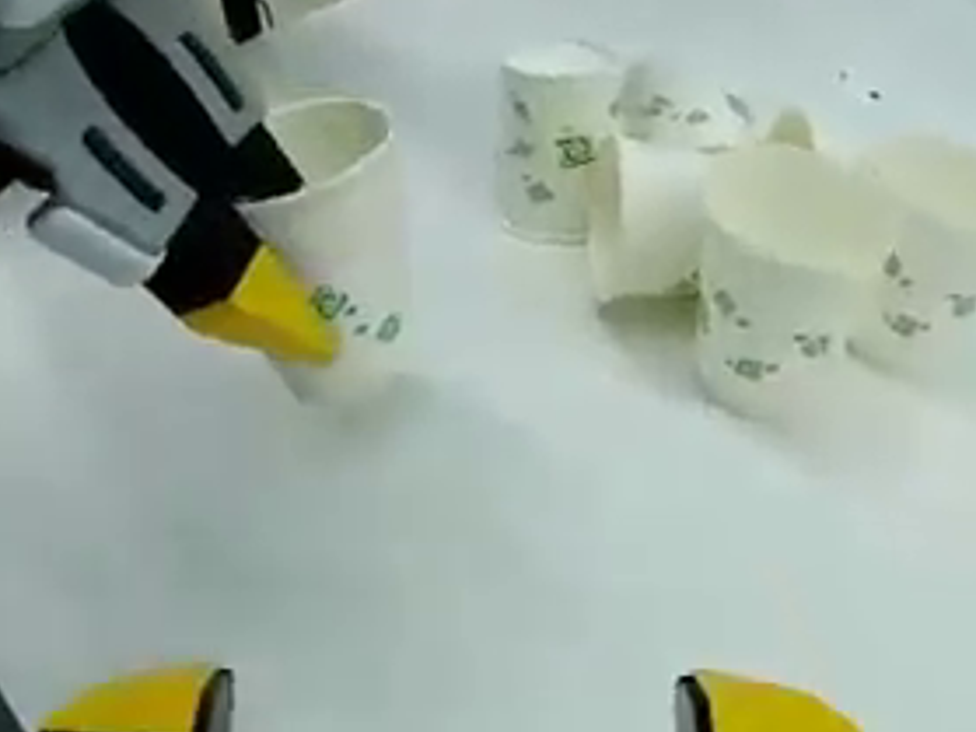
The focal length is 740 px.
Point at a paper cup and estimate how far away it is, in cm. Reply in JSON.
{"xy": [341, 229], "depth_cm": 21.3}
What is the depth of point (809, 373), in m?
0.241
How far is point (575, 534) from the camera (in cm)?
23.5
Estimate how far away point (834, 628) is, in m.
0.194
